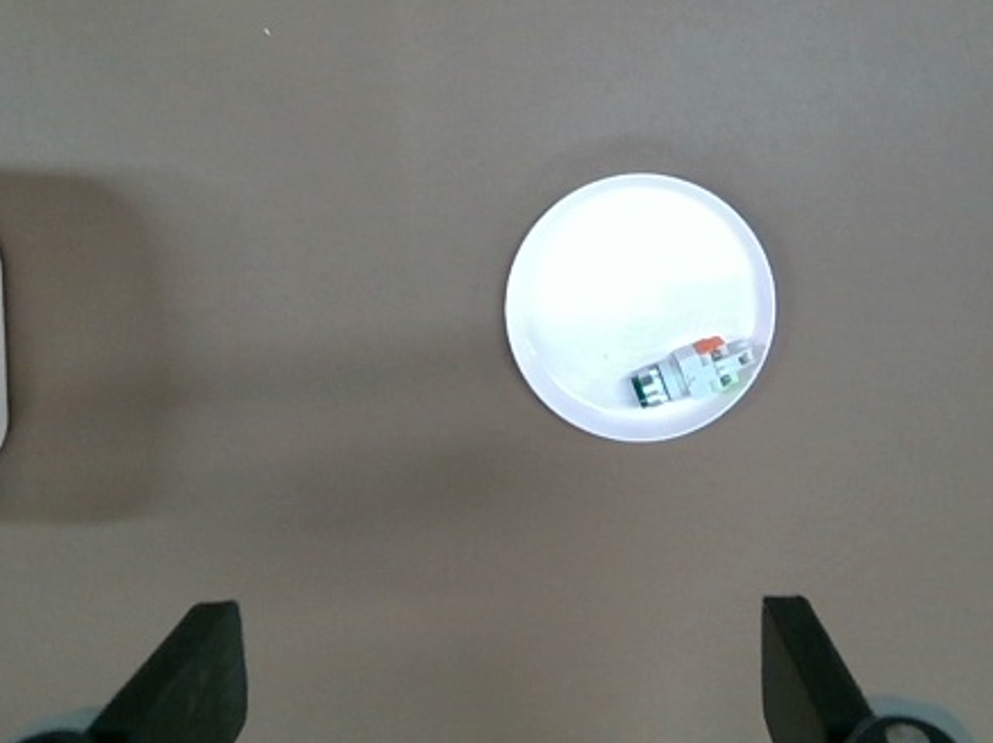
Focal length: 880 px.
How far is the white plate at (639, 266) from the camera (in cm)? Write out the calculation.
Physical size ≈ 18.6 cm
Edges: (505, 307), (775, 307)
Apparent size = 775 - 505 = 270 px
Depth = focal length * physical size / apparent size = 880 * 18.6 / 270 = 60.6 cm
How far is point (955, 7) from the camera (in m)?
0.593
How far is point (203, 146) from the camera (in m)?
0.616
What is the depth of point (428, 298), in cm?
62.3
